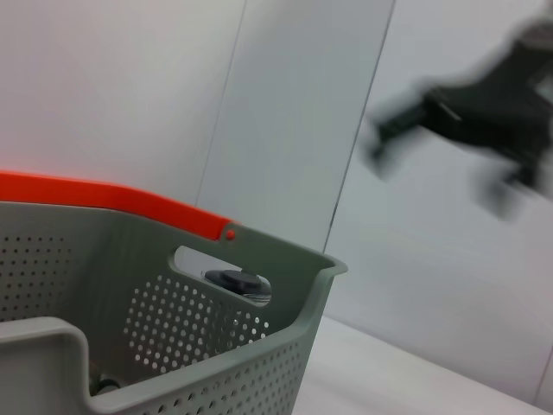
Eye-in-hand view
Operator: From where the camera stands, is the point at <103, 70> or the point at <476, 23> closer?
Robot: The point at <103, 70> is closer to the camera.
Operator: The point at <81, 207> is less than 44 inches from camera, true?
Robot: Yes.
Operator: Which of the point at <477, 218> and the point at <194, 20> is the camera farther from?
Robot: That would be the point at <477, 218>.
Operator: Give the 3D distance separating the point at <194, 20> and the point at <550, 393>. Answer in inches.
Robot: It's about 29.1 inches.
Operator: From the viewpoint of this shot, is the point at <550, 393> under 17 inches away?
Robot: No.
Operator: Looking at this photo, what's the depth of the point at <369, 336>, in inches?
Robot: It's 35.4 inches away.
